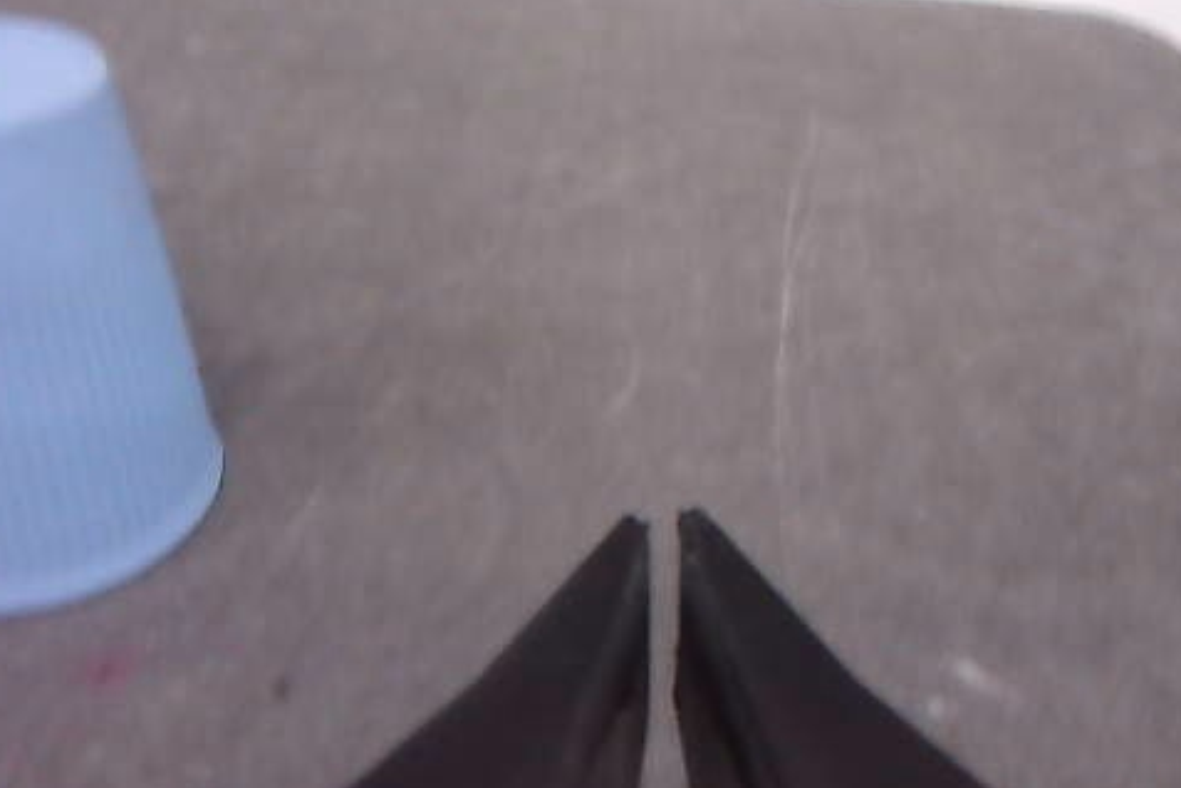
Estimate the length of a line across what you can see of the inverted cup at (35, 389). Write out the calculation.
Real span ~ 12.8 cm
Endpoints: (35, 21), (35, 610)
Span in the image = 610 - 21 = 589 px
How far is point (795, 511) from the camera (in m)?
0.30
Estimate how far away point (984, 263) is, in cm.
43.3
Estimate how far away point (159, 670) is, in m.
0.24
